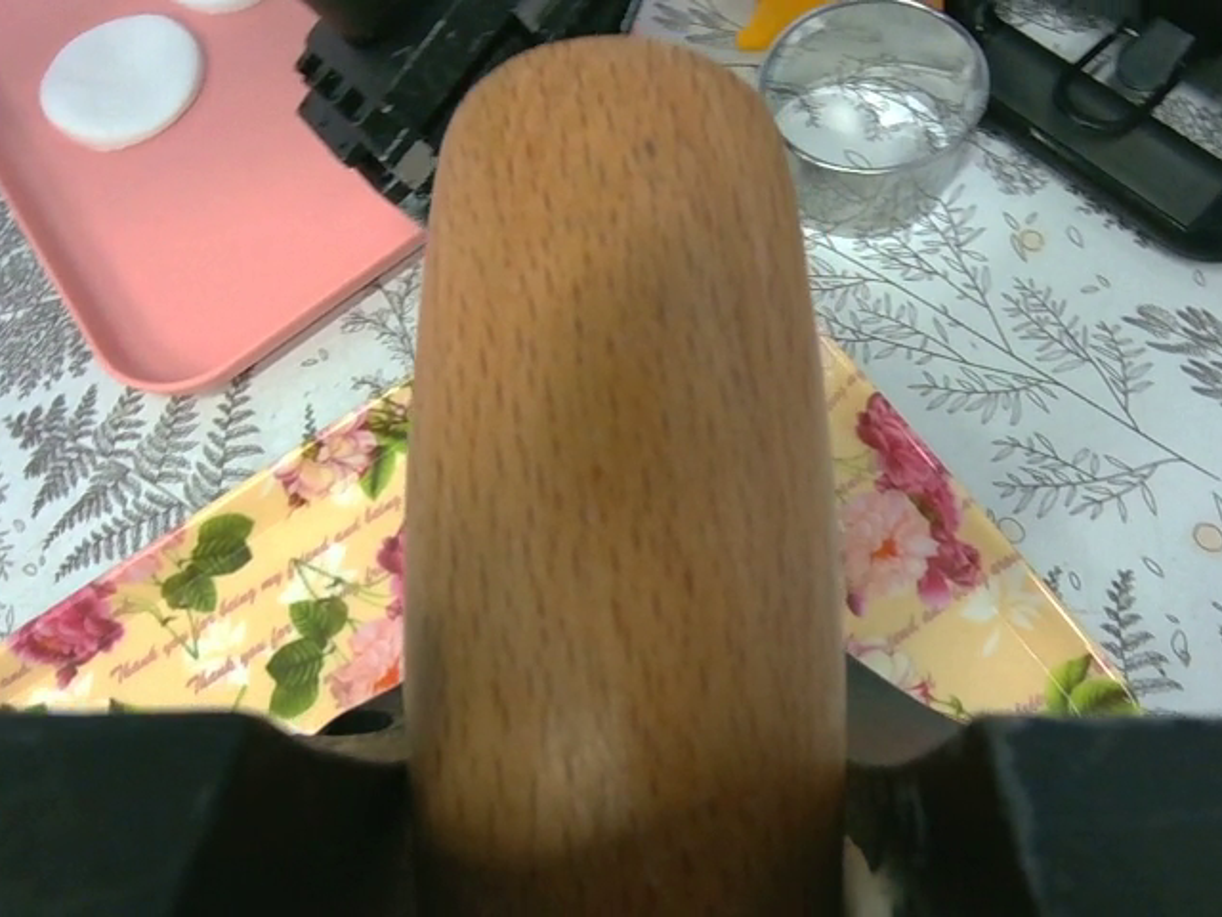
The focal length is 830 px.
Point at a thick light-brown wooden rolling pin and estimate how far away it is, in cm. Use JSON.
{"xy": [623, 688], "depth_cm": 5.0}
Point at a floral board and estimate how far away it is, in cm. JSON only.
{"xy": [241, 619], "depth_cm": 25.0}
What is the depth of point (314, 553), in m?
0.26
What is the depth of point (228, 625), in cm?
24.9
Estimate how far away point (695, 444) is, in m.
0.05
